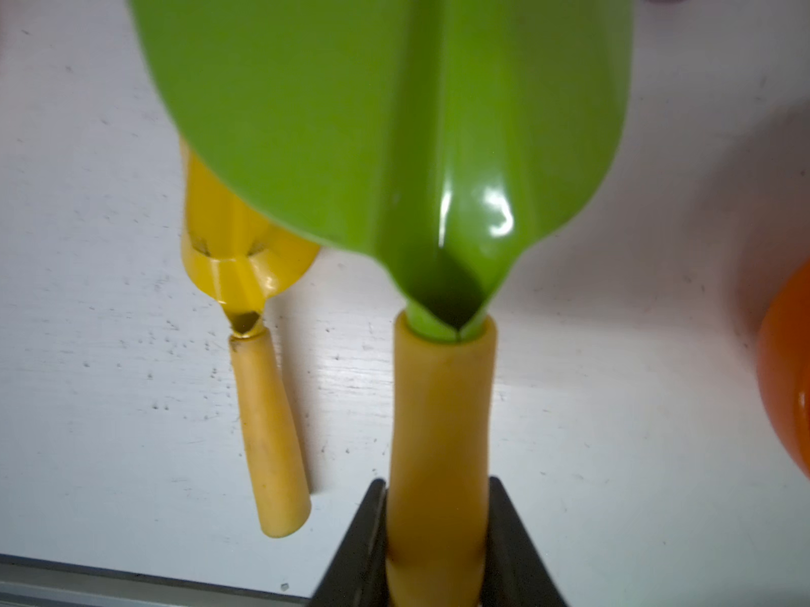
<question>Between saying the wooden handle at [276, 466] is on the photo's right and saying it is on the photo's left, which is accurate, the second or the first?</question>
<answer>The second.</answer>
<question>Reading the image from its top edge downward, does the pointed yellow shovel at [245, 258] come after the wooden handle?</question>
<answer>No.</answer>
